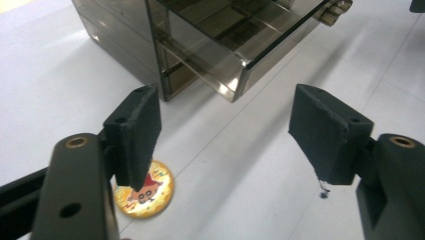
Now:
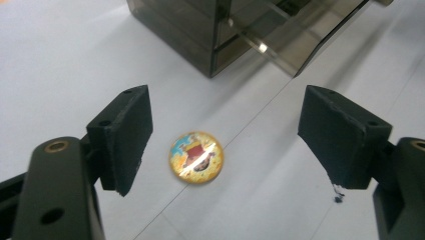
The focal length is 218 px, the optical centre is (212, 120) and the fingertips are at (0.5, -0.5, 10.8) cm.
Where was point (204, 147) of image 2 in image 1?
[152, 176]
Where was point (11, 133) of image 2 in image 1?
out of view
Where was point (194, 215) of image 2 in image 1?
out of view
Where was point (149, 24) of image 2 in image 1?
[107, 48]
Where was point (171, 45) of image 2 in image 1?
[128, 69]
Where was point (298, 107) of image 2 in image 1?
[258, 128]
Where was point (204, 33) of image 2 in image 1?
[149, 57]
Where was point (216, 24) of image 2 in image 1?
[156, 48]
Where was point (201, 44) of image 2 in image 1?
[149, 68]
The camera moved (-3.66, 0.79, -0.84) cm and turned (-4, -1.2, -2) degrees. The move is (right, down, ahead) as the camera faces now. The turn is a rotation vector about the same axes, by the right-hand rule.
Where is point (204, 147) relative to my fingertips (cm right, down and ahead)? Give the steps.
In image 1: (152, 176)
Lens distortion: small
Without the rotation = (152, 176) rotated by (4, 1.2, 2) degrees = (156, 158)
Disparity in x = 156 - 204 = -48 px
Pixels from centre = 156 - 212 = -56 px
Depth = (focal length * move right - pixels from centre * move ahead) / disparity = (218 * (-3.66) - (-56) * (-0.84)) / (-48) = (-797.88 - 47.04) / (-48) = -844.92 / (-48) = 17.6 cm
Right of the camera = (x - centre x) * depth / focal length = (204 - 212) * 17.6 / 218 = -0.6 cm
Down from the camera = (y - centre y) * depth / focal length = (147 - 120) * 17.6 / 218 = 2.2 cm
From the fingertips = (right, down, depth) - fingertips = (-0.6, 2.2, 17.6) - (0.5, -0.5, 10.8) = (-1.1, 2.7, 6.8) cm
Between the fingers? no
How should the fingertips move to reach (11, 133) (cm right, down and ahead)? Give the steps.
In image 1: out of view, so can't triangulate
Depth by eye ~ 17.9 cm
Right of the camera ~ -16.7 cm
Down from the camera ~ 1.1 cm
From the fingertips = (right, down, depth) - fingertips = (-16.7, 1.1, 17.9) - (0.5, -0.5, 10.8) = (-17.2, 1.6, 7.1) cm
Between the fingers? no
